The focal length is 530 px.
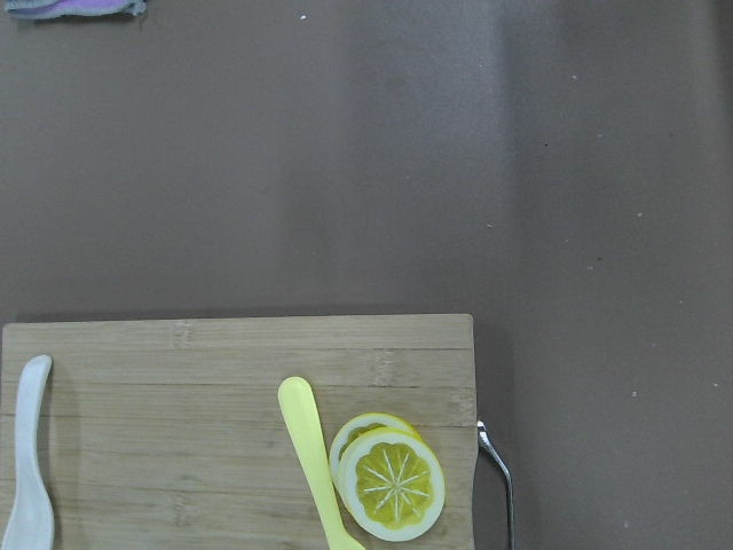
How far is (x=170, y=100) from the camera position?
0.38m

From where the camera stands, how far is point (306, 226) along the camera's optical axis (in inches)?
13.84

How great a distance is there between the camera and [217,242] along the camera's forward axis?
0.36 meters

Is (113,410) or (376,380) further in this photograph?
(113,410)

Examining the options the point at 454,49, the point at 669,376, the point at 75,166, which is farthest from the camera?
the point at 75,166

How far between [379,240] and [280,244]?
0.223 feet

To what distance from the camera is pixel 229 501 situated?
1.086 ft

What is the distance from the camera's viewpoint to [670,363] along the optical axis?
0.30 meters

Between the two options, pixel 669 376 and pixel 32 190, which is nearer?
pixel 669 376

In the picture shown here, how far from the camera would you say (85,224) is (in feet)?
1.27

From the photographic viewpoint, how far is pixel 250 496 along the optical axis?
1.077 ft

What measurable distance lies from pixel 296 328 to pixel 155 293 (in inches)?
4.48

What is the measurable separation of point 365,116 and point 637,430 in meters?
0.25

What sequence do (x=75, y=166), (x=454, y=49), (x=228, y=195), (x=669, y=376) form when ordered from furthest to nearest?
(x=75, y=166), (x=228, y=195), (x=454, y=49), (x=669, y=376)

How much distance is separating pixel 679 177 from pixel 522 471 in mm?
194

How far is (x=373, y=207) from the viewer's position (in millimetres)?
343

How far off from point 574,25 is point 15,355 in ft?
1.42

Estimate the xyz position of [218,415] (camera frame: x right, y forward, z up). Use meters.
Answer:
(-0.095, 0.337, -0.090)

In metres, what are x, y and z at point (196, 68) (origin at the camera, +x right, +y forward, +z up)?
(-0.122, 0.377, 0.146)

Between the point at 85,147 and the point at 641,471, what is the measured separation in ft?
1.41

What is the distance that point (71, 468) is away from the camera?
14.03 inches

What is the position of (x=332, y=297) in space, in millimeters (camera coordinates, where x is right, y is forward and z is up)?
(-23, 344, -16)
